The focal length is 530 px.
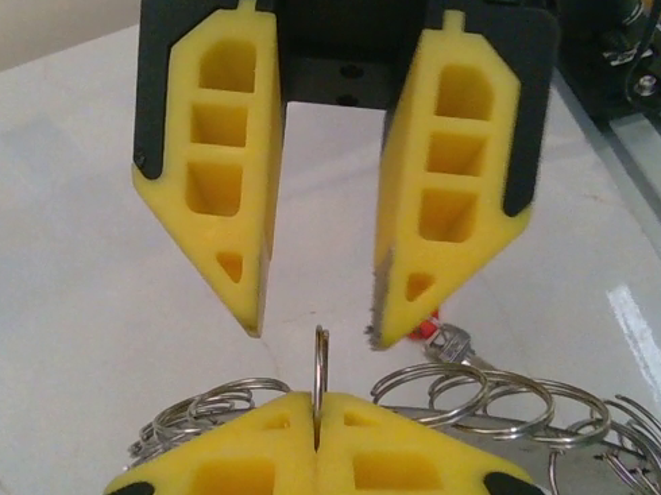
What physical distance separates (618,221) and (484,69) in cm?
24.9

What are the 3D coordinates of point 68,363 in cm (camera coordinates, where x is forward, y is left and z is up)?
(35.2, 17.7, -7.8)

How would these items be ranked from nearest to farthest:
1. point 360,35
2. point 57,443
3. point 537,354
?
point 360,35
point 537,354
point 57,443

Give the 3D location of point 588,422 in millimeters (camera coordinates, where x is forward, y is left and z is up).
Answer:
(241, -114, -77)

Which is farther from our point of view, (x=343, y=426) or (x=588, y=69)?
(x=588, y=69)

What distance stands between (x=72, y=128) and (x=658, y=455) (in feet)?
1.75

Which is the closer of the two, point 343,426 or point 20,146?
point 343,426

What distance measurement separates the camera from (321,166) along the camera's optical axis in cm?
39.6

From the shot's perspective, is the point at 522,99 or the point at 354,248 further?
the point at 354,248

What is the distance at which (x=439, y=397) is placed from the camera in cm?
28.0

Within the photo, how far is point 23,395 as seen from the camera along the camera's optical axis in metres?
0.35

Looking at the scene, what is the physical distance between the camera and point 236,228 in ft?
0.33

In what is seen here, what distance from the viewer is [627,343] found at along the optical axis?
10.64 inches

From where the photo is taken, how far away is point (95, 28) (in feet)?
2.22

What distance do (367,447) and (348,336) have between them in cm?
23.9

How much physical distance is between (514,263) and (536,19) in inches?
8.88

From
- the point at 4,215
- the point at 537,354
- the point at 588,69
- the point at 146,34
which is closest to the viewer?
the point at 146,34

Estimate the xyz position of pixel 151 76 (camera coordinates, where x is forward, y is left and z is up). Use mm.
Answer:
(99, 34, 33)

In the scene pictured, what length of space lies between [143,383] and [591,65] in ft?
1.20

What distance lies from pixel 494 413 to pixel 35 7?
0.71m

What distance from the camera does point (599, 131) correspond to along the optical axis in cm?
34.9

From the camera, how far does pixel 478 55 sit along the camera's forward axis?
101 millimetres

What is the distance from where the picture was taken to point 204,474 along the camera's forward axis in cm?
6.9
